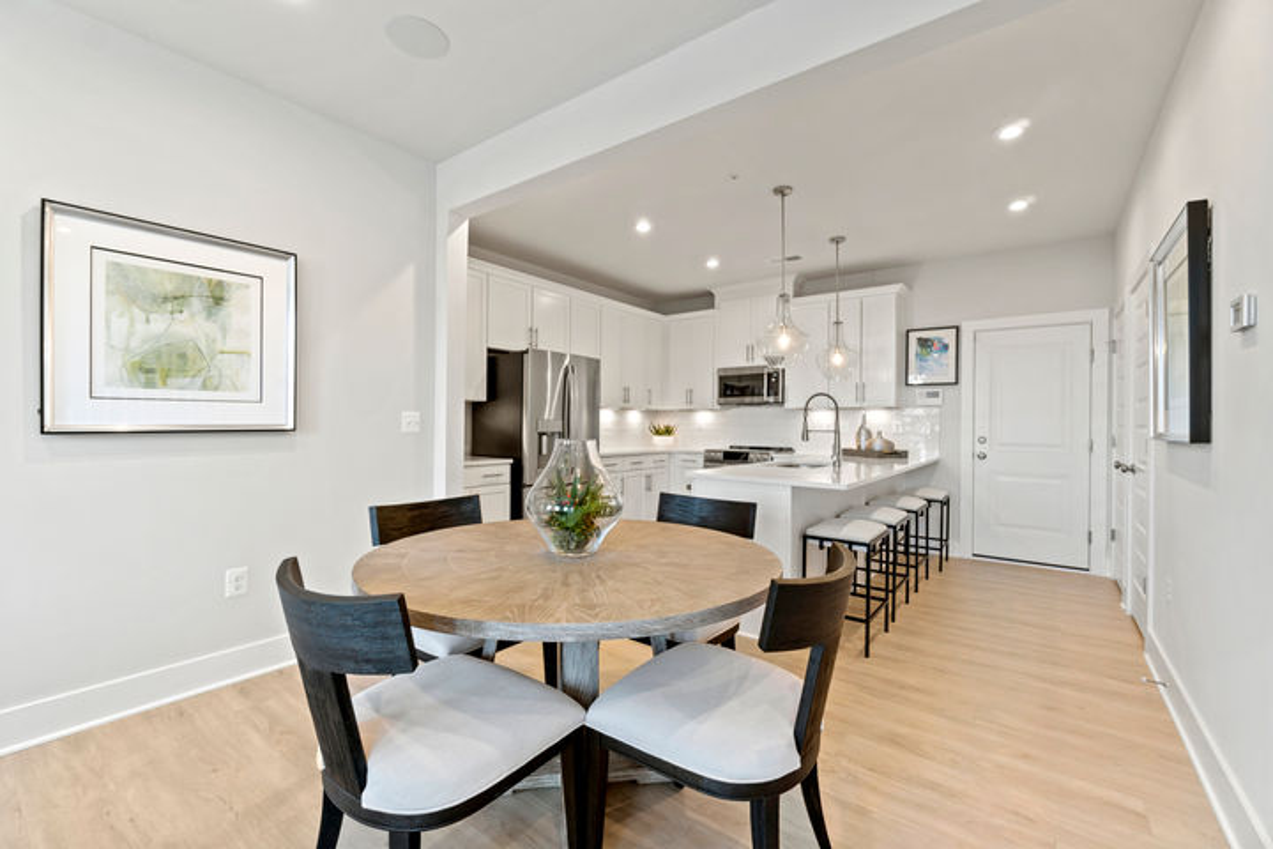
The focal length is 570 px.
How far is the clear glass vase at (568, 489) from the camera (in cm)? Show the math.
Opposite edges: (573, 439), (573, 556)
Real span ~ 32.5 cm
Span in pixels = 556 - 439 = 117 px
Depth = focal length * real span / span in pixels = 570 * 32.5 / 117 = 158.3 cm
